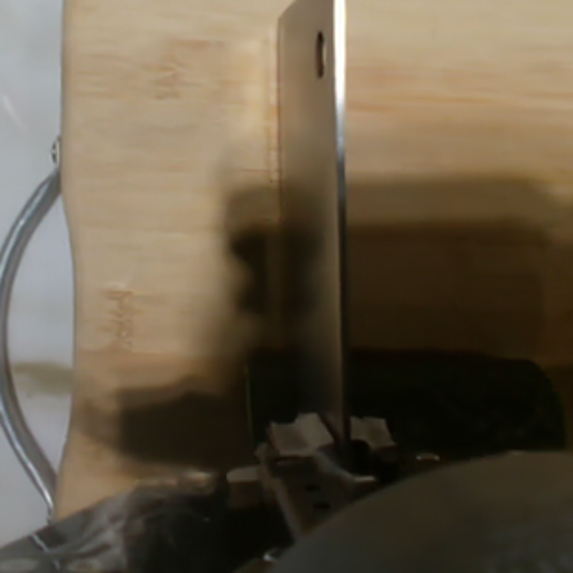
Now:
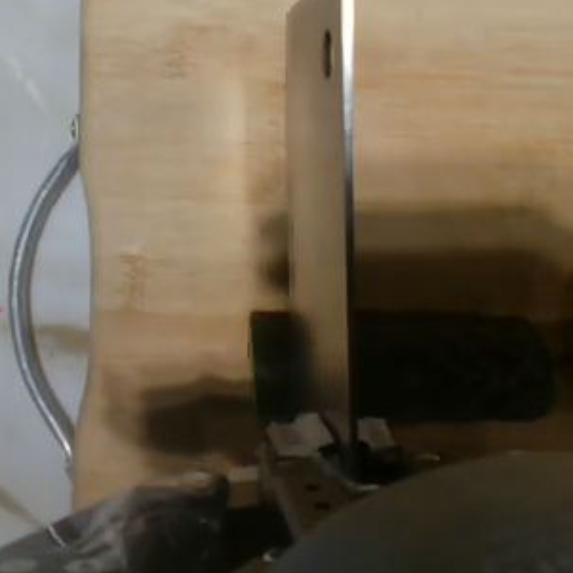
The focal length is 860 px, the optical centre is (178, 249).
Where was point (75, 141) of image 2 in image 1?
[56, 166]
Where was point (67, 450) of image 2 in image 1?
[48, 500]
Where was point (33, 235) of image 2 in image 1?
[10, 267]
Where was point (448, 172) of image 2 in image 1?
[462, 202]
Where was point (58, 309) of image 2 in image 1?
[37, 345]
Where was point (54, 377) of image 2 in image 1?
[33, 419]
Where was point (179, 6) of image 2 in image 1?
[171, 20]
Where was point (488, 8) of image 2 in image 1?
[507, 25]
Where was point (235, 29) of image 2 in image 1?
[231, 46]
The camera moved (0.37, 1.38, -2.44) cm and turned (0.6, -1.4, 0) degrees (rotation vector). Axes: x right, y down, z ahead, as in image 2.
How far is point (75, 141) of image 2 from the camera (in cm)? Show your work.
In image 1: (56, 166)
Lens distortion: small
With the camera's turn undone = (56, 166) rotated by (-0.6, 1.4, 0) degrees = (77, 175)
Parallax in y = 175 - 141 = 34 px
Pixels from centre = 175 - 249 = -74 px
Depth = (focal length * move down - pixels from centre * move ahead) / parallax = (860 * 1.38 - (-74) * (-2.44)) / 34 = (1186.8 - 180.56) / 34 = 1006.24 / 34 = 29.6 cm
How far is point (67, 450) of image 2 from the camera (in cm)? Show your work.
In image 1: (48, 500)
Lens distortion: small
With the camera's turn undone = (48, 500) rotated by (-0.6, 1.4, 0) degrees = (69, 509)
Parallax in y = 509 - 450 = 59 px
Pixels from centre = 509 - 249 = 260 px
Depth = (focal length * move down - pixels from centre * move ahead) / parallax = (860 * 1.38 - 260 * (-2.44)) / 59 = (1186.8 - (-634.4)) / 59 = 1821.2 / 59 = 30.9 cm
